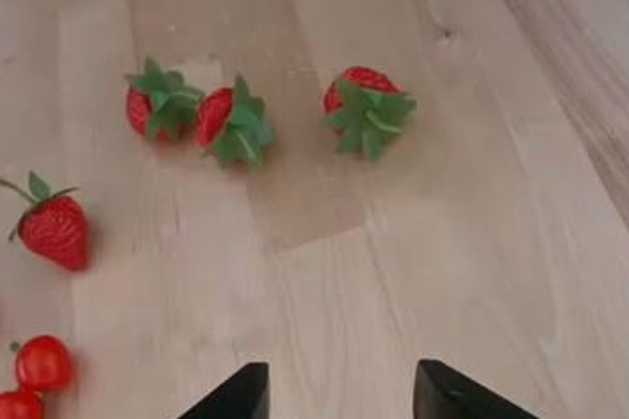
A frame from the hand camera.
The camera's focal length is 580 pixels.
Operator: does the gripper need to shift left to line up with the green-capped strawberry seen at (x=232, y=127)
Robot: Yep.
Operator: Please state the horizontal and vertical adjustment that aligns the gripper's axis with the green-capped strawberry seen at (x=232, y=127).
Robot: 3.2 centimeters left; 3.7 centimeters up.
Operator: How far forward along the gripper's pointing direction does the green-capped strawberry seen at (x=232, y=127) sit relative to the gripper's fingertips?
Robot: 16.7 centimeters.
